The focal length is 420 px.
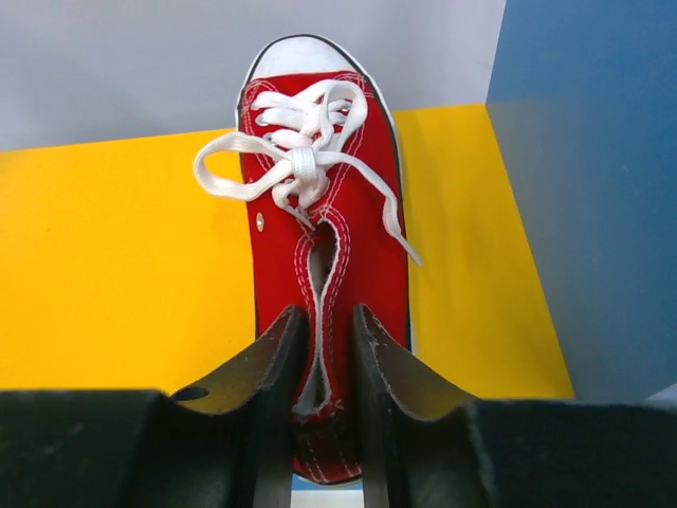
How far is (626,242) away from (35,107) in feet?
1.63

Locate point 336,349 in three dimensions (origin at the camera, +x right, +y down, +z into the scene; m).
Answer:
(0.000, 0.028, 0.124)

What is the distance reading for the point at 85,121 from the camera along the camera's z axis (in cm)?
41.7

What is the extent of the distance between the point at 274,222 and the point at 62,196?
0.619 feet

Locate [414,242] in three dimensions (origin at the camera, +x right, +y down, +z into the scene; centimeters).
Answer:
(3.9, -0.8, 21.3)

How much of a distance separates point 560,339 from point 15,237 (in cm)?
30.5

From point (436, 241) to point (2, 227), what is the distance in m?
0.27

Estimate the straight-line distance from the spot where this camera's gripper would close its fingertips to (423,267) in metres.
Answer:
0.07

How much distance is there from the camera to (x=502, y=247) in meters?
0.21

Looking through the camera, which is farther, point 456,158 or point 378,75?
point 378,75

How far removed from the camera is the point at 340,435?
11.4 cm

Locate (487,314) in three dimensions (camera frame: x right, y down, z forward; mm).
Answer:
(68, 26, 188)

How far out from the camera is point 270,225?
6.35 inches

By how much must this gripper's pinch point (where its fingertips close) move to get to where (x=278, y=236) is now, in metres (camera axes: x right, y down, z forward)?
(-0.019, -0.028, 0.007)

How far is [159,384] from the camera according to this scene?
0.615 ft

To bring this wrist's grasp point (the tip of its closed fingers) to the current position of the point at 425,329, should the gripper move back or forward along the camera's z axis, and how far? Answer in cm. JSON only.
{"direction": "forward", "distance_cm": 3.8}

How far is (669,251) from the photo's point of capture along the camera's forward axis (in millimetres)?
111

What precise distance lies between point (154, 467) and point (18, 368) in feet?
0.71

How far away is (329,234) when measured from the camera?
0.486 ft

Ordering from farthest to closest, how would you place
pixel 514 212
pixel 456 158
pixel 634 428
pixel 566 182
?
pixel 456 158, pixel 514 212, pixel 566 182, pixel 634 428

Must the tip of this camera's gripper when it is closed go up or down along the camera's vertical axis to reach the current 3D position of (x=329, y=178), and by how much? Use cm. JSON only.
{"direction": "up", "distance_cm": 5.0}

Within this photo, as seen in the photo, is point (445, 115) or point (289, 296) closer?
point (289, 296)

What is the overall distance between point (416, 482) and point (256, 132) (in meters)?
0.18

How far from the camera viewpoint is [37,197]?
0.27m

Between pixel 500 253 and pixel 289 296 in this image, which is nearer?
pixel 289 296

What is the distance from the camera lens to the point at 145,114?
1.348 feet

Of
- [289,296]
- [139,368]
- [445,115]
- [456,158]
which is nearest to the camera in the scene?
[289,296]
